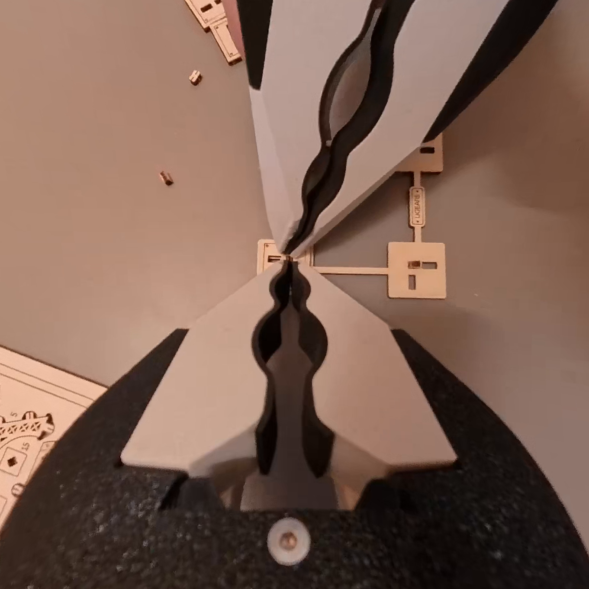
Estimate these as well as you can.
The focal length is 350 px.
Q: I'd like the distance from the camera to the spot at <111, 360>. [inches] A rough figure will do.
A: 6
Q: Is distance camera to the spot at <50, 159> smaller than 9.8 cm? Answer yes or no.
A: No
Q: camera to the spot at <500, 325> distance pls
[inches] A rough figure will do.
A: 6
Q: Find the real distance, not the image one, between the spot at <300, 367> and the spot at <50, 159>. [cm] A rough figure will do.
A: 16
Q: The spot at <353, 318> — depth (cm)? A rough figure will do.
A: 10
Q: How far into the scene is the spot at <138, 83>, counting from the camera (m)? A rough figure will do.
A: 0.18
